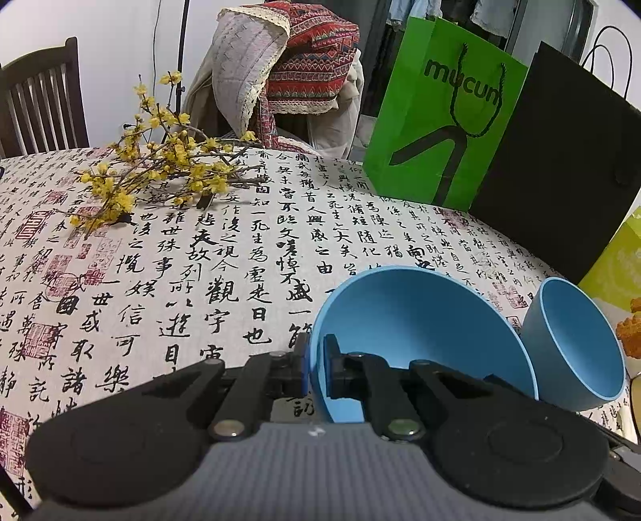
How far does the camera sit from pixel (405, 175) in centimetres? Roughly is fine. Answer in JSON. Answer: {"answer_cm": 40}
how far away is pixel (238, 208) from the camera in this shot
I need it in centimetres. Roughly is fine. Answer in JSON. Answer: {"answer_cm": 33}
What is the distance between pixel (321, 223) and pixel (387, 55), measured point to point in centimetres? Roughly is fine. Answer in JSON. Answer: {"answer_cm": 230}
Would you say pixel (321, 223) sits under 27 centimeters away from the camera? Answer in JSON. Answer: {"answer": false}
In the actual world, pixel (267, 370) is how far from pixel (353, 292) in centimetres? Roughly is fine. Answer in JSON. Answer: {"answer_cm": 10}
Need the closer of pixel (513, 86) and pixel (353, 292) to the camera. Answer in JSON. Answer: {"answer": "pixel (353, 292)"}
